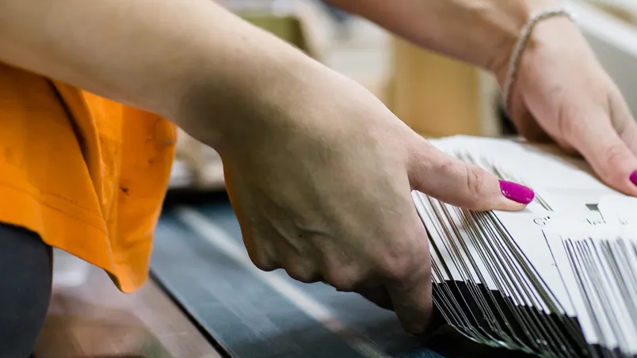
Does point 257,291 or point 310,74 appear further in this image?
point 257,291

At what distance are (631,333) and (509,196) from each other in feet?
0.51

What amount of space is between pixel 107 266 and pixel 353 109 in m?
0.16

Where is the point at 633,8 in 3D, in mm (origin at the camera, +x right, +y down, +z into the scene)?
(405, -219, 1335)

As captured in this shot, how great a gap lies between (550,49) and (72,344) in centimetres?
44

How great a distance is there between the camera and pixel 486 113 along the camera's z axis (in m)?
1.28

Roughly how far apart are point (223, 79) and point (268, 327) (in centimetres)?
23

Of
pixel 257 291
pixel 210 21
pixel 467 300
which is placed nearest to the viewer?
pixel 210 21

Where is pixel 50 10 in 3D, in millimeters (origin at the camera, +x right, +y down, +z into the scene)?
(-121, -76, 478)

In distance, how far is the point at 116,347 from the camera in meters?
0.70

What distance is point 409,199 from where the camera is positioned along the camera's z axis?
0.58m

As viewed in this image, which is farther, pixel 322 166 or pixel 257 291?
pixel 257 291

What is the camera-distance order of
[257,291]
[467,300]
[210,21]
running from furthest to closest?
[257,291]
[467,300]
[210,21]

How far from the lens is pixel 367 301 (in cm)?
74

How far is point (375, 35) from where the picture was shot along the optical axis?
6.04ft

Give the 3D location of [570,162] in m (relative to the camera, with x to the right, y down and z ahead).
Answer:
(0.20, -0.01, 0.83)

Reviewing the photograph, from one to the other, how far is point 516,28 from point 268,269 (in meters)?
0.36

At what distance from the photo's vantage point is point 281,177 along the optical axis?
56 centimetres

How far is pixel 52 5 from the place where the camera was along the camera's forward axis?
1.57ft

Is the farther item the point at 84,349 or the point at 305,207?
the point at 84,349

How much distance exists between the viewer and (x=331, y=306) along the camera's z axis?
742 mm

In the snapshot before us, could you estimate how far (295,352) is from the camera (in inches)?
25.5

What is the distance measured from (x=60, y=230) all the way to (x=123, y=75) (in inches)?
3.9
